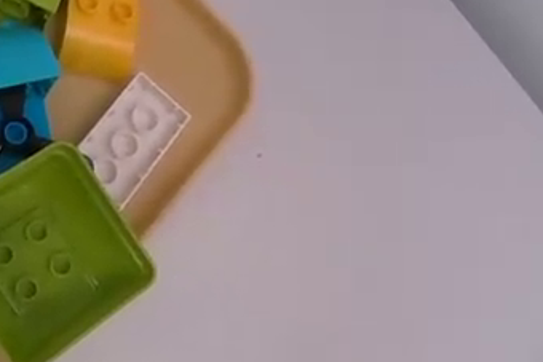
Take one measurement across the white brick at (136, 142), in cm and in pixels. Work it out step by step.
Real size ≈ 3.4 cm
Endpoints: (102, 115), (159, 161)
Size in the image = √((159 - 102)² + (161 - 115)²) = 73 px
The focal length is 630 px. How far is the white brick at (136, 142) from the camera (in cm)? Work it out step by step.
Depth = focal length × real size / size in the image = 630 × 3.4 / 73 = 29.3 cm
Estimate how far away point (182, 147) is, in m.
0.303
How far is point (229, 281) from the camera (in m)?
0.305
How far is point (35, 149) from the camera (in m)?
0.249
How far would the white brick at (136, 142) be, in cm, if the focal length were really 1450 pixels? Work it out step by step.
Depth = focal length × real size / size in the image = 1450 × 3.4 / 73 = 67.5 cm
